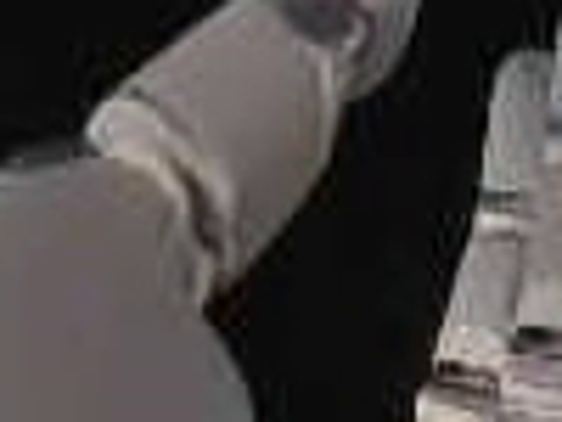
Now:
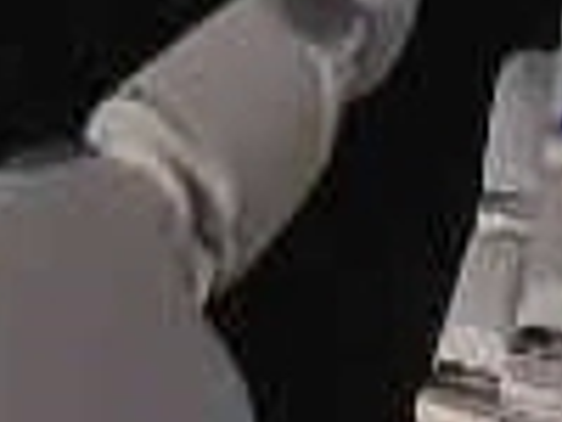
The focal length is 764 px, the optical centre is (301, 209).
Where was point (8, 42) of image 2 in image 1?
[8, 32]
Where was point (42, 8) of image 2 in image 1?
out of view
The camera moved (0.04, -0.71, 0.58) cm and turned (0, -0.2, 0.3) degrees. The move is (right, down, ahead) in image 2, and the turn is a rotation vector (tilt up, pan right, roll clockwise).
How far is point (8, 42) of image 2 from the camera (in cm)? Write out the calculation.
In image 1: (8, 32)
Lens distortion: too large to triangulate
Depth: about 74.4 cm
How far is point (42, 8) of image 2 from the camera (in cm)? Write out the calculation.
In image 1: out of view, so can't triangulate
Depth: about 74.3 cm
